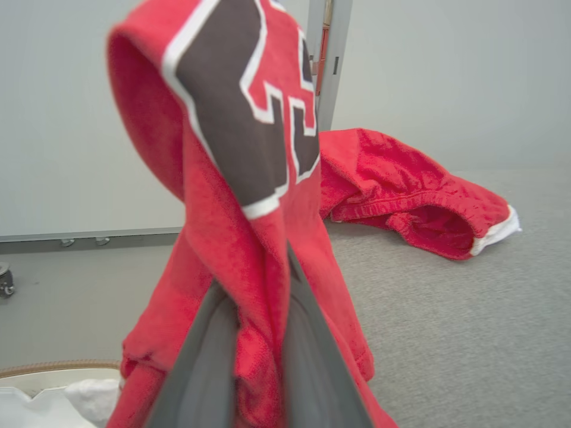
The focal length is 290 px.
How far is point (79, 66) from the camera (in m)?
0.568
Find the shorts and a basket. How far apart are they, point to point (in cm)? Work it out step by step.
Shorts: at (404, 191), depth ≈ 30.8 cm
Basket: at (16, 372), depth ≈ 39.8 cm
Gap across the image ≈ 55.3 cm
Depth gap = 39.8 - 30.8 = 9.0 cm
Total distance = √(gap across the image² + depth gap²) = √(55.3² + 9.0²) = 56.0 cm
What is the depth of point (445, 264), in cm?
28.1
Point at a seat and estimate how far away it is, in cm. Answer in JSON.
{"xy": [493, 326], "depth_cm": 22.5}
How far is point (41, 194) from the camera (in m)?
0.709
